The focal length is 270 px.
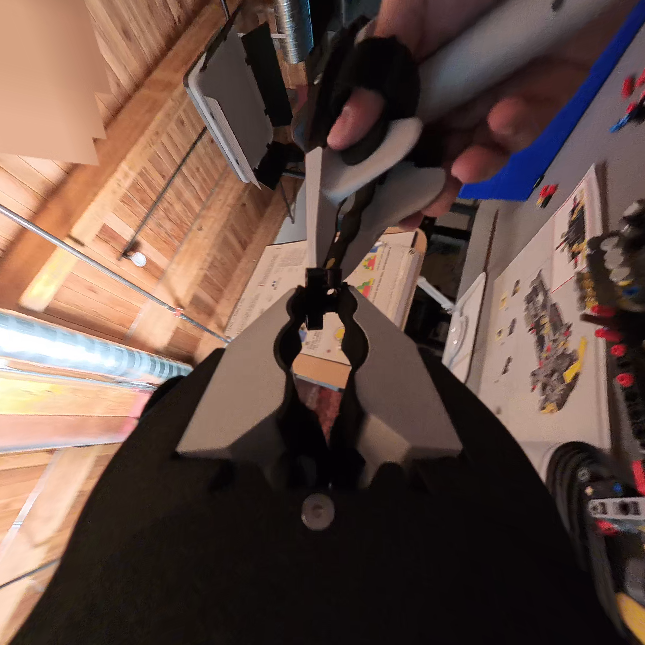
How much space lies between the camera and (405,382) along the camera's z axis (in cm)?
8.2

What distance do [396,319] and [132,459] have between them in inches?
16.88

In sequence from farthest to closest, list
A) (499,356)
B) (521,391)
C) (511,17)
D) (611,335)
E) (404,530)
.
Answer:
(499,356), (521,391), (611,335), (511,17), (404,530)

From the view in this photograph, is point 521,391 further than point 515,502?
Yes

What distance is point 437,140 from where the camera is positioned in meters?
0.15

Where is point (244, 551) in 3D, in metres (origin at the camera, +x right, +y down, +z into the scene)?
(-0.013, 0.038, 0.045)

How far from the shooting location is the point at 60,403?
6.600 feet

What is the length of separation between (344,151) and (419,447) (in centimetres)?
13.5

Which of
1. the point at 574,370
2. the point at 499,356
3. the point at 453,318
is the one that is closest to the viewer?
the point at 574,370

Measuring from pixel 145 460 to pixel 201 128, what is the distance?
159.93 inches

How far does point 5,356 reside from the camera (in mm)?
1465

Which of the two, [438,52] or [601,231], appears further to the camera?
[601,231]

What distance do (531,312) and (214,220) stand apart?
12.344 ft

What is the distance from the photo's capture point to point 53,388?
1.94 meters

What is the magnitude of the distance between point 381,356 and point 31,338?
2.17 meters

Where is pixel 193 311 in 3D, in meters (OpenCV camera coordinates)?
(-1.847, -0.158, 3.919)

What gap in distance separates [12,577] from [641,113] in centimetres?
439.6

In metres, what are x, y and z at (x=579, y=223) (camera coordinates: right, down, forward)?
(0.237, -0.091, 0.249)

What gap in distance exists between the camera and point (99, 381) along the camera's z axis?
2242mm

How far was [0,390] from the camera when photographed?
5.447 ft

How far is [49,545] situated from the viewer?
8.909ft

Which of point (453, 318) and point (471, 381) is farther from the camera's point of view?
point (453, 318)

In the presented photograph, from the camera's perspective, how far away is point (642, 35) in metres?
0.25
